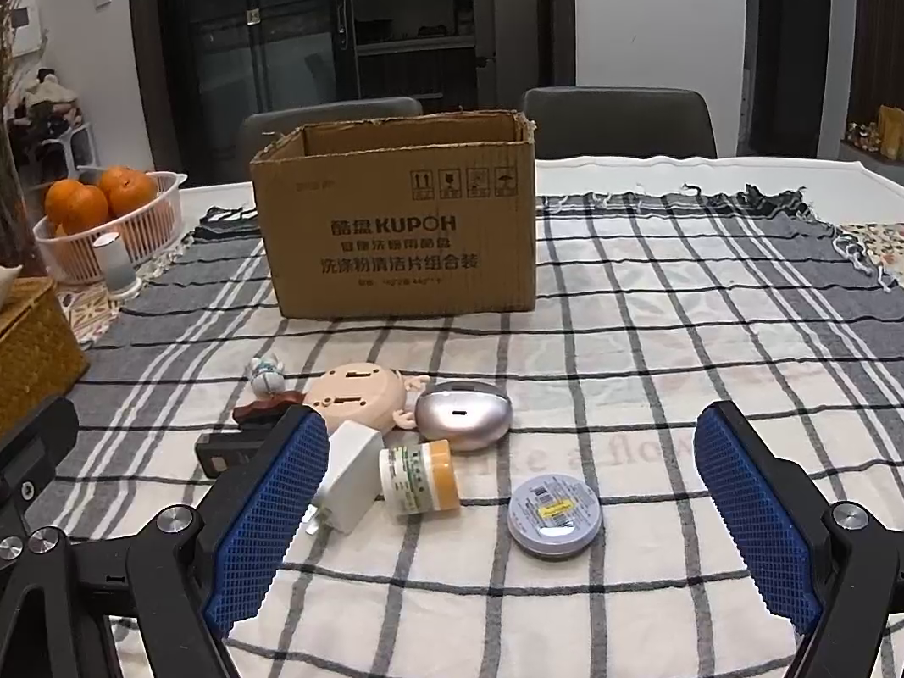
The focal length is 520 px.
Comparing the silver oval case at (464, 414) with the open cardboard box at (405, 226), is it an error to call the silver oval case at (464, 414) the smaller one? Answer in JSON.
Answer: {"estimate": "no"}
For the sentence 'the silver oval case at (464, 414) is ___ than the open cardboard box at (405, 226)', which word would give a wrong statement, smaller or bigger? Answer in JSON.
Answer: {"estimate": "bigger"}
